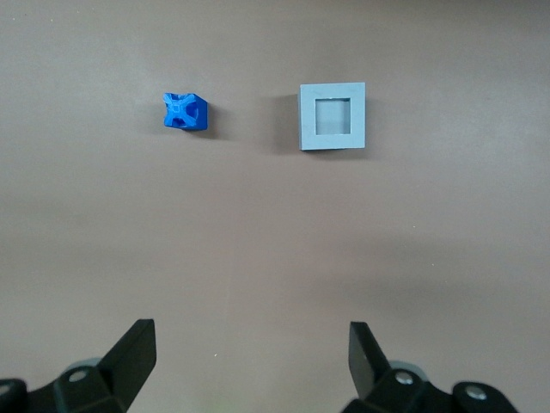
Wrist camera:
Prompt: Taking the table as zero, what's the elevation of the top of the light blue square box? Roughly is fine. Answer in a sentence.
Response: Measured up from the table, the highest point of the light blue square box is at 78 millimeters.

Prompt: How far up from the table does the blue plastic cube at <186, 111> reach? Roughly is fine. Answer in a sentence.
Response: The blue plastic cube at <186, 111> stands 68 millimeters high.

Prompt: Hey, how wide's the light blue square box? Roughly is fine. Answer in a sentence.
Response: In reality, the light blue square box is 92 millimeters wide.

